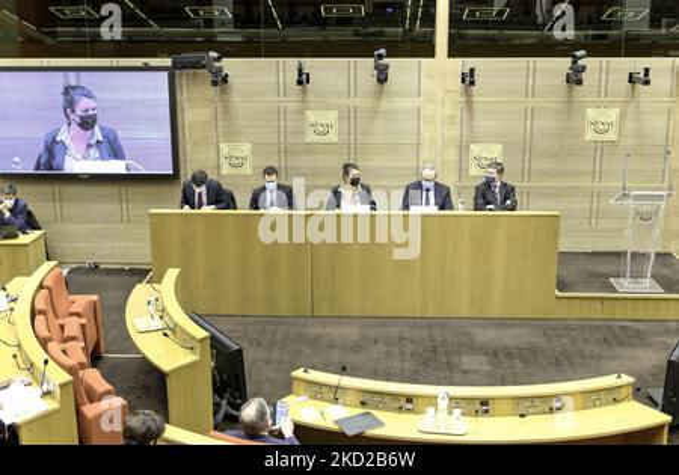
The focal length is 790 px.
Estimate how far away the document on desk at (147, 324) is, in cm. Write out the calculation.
Edge pixels: (134, 326), (164, 322)
Real size parallel to the image plane ≈ 24.9 cm
Size in pixels = √((164 - 134)² + (326 - 322)²) = 30 px
Depth = focal length · real size / size in pixels = 790 · 24.9 / 30 = 655.7 cm
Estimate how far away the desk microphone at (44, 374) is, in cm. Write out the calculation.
Edge pixels: (44, 358), (44, 394)
Real size parallel to the image plane ≈ 23.1 cm
Size in pixels = 394 - 358 = 36 px
Depth = focal length · real size / size in pixels = 790 · 23.1 / 36 = 506.9 cm
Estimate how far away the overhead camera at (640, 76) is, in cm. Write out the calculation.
Edge pixels: (627, 78), (650, 78)
Real size parallel to the image plane ≈ 29.1 cm
Size in pixels = 650 - 627 = 23 px
Depth = focal length · real size / size in pixels = 790 · 29.1 / 23 = 999.5 cm
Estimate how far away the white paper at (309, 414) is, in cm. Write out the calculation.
Edge pixels: (299, 414), (320, 414)
Real size parallel to the image plane ≈ 13.4 cm
Size in pixels = 320 - 299 = 21 px
Depth = focal length · real size / size in pixels = 790 · 13.4 / 21 = 504.1 cm
